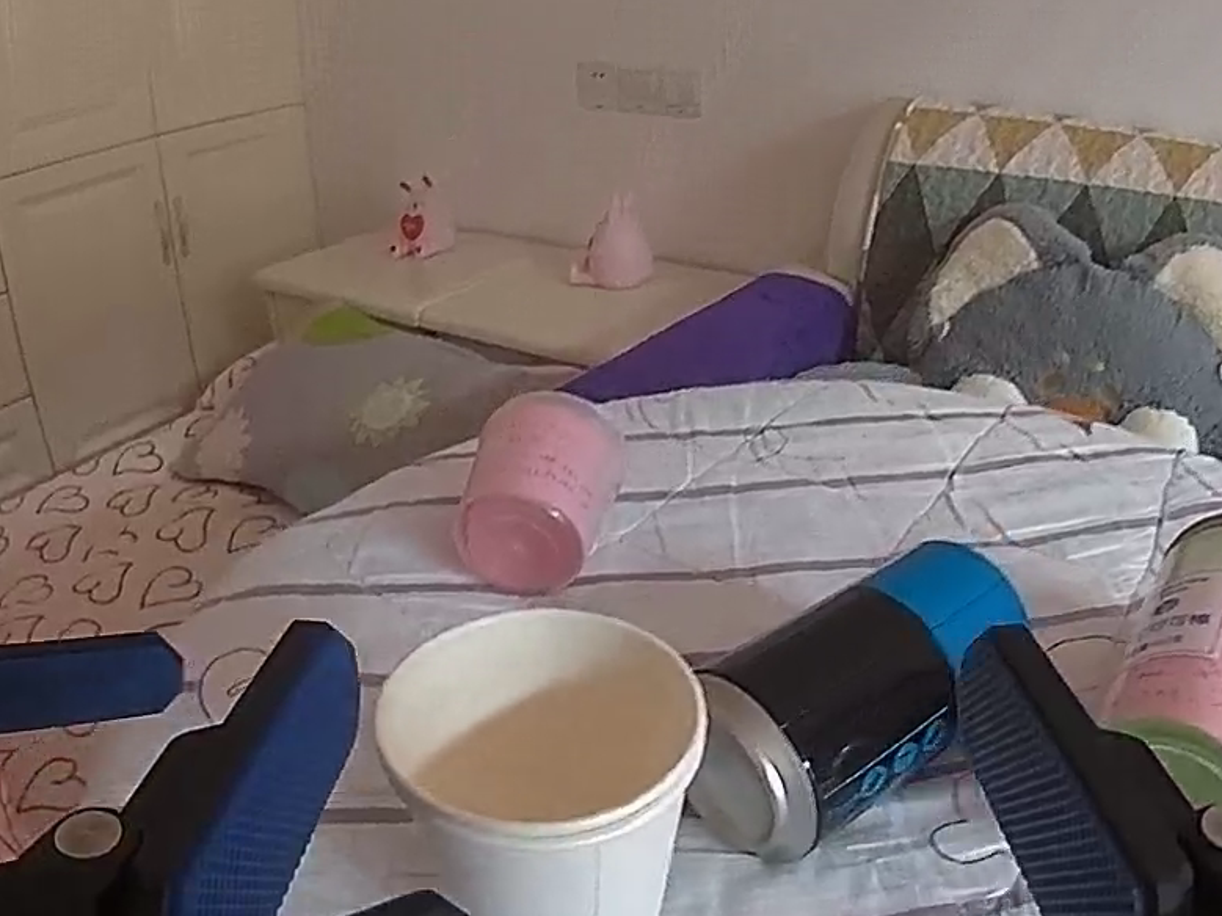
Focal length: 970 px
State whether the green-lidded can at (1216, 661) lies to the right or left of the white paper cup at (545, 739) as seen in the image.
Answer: Right
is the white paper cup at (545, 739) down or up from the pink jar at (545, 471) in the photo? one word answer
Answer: Down
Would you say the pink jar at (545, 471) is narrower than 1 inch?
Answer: Nope
